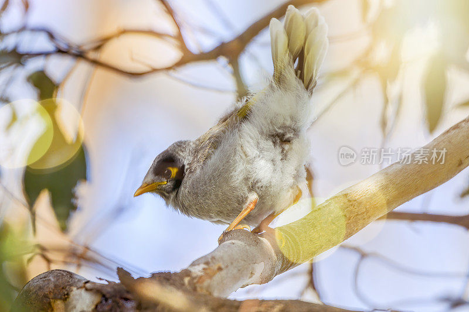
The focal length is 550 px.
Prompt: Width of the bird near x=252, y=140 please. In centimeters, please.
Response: ~6.8 cm.

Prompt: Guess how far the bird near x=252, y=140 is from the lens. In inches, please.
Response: ~14.2 in.

